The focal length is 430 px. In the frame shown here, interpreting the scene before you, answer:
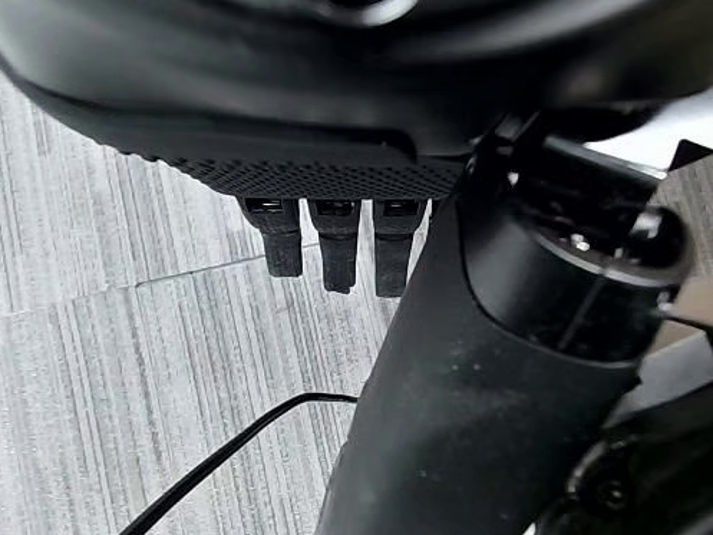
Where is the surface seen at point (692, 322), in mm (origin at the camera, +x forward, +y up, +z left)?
(74, -10, -59)

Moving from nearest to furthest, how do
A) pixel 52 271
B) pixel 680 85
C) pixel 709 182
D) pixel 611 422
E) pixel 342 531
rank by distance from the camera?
pixel 680 85 < pixel 611 422 < pixel 342 531 < pixel 709 182 < pixel 52 271

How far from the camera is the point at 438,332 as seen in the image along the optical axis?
6.6 cm

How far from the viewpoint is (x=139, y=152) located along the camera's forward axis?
6.8 centimetres

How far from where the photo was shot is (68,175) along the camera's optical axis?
654mm

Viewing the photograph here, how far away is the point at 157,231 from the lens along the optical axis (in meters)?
0.632

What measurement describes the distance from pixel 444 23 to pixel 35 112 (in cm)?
81.1

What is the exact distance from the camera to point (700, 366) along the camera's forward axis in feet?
0.234

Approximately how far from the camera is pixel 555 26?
4.4 cm

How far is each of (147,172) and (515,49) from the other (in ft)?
2.227

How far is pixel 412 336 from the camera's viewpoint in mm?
71

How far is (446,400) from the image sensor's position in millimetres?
68

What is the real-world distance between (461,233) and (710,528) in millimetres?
57

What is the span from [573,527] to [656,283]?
0.051 metres

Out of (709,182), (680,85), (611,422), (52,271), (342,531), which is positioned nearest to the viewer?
(680,85)

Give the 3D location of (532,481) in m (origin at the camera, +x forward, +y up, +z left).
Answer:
(0.069, -0.035, -0.029)

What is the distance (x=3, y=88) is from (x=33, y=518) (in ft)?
2.040

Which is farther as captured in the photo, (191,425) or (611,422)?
(191,425)

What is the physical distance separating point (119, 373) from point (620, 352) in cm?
68.6

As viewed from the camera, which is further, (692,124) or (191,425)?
(191,425)

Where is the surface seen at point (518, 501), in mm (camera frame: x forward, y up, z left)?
(72, -40, -28)

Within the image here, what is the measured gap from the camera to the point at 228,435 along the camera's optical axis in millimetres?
594

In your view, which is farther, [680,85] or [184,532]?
[184,532]
